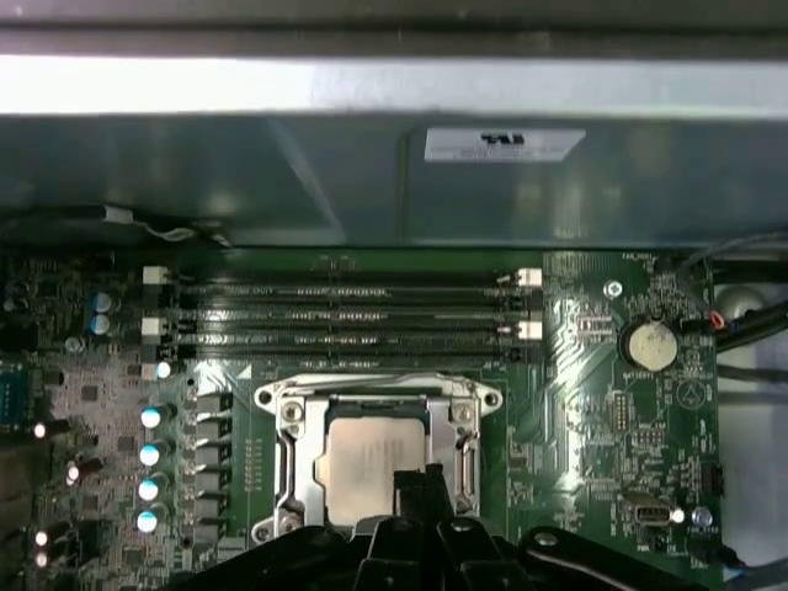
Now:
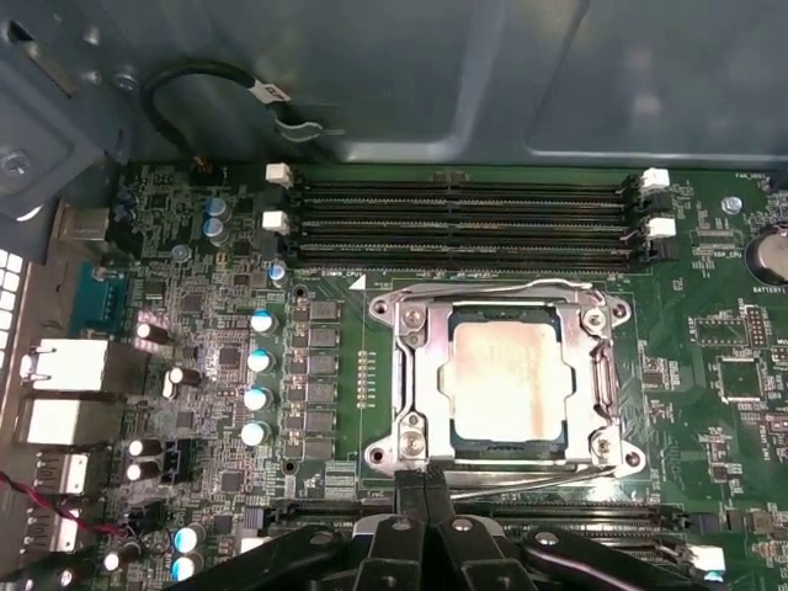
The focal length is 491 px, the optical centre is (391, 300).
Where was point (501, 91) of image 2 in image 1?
[357, 217]
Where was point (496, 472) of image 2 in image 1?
hidden
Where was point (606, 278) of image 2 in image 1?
[482, 366]
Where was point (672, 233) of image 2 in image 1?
[539, 336]
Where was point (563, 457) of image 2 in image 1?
hidden
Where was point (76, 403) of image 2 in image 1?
out of view
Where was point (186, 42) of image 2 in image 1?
[18, 199]
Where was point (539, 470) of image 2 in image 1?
hidden
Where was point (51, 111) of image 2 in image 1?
out of view
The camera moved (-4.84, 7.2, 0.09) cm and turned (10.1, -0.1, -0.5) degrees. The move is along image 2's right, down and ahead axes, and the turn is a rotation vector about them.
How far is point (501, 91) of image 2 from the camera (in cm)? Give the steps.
Match in image 1: (357, 217)
Lens distortion: small
With the camera's turn undone = (357, 217) rotated by (-10.1, 0.1, 0.5) degrees = (359, 304)
Disparity in y = 304 − 91 = 213 px
Pixels from centre = 304 − 300 = 4 px
Depth = (focal length × move down − pixels from centre × move ahead) / disparity = (491 × 7.2 − 4 × 0.09) / 213 = (3535.2 − 0.36) / 213 = 3534.84 / 213 = 16.6 cm
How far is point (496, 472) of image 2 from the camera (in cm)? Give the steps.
Match in image 1: hidden, so can't triangulate
Estimated depth ≈ 17.6 cm
